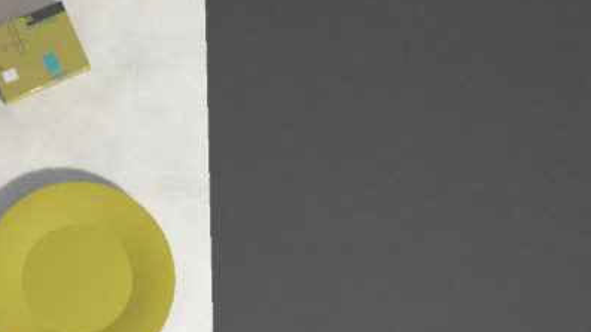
How far is point (29, 15) from me, looking through this camera? A rough figure will do. Tell me briefly. Answer: About 1.2 meters.
Pick the nearer of point (274, 58) and the plate at (76, 280). Answer in a sentence. Answer: The plate at (76, 280) is in front.
I'm trying to figure out if point (219, 325) or point (100, 221) is closer to the camera. Which? Answer in a sentence. Answer: The nearer one is point (100, 221).
Distance between point (137, 55) and point (274, 58) please
A rough figure will do. Tell me briefly. Answer: Close to 0.7 meters.
Seen from the camera, which is farther off, point (471, 253) or point (137, 55)? Answer in a sentence. Answer: Point (471, 253) lies farther out.
How far apart are point (471, 253) and the plate at (76, 280) in real space, point to point? A rough figure will do. Tell me briefly. Answer: ~0.9 meters
